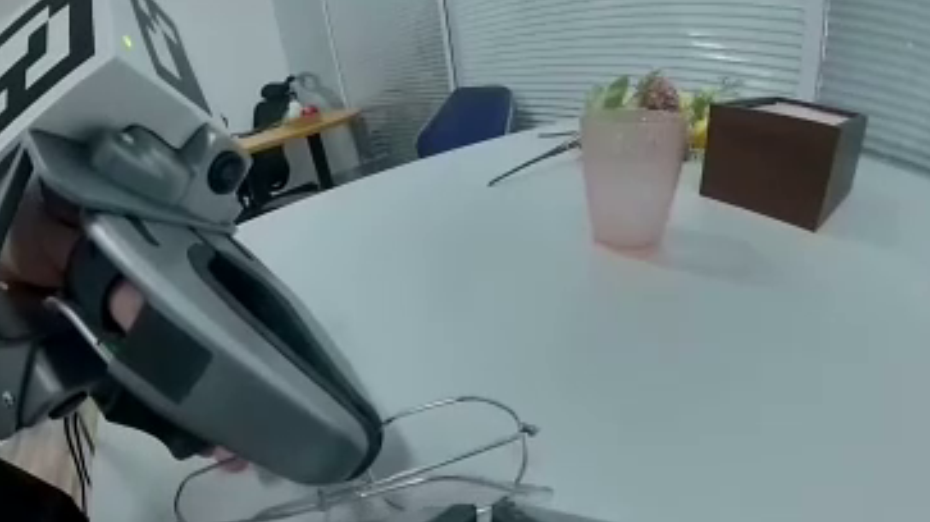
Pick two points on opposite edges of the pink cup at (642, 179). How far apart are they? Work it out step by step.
True size ≈ 6.1 cm
Edge pixels: (587, 179), (675, 179)
Size in pixels = 675 − 587 = 88 px
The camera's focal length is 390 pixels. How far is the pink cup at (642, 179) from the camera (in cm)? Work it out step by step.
Depth = focal length × true size ÷ size in pixels = 390 × 6.1 ÷ 88 = 27.0 cm
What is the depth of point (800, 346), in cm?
18.6
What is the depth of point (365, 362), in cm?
22.4
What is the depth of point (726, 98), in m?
0.51
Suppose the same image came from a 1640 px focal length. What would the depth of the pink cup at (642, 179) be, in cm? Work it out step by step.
Depth = focal length × true size ÷ size in pixels = 1640 × 6.1 ÷ 88 = 113.7 cm
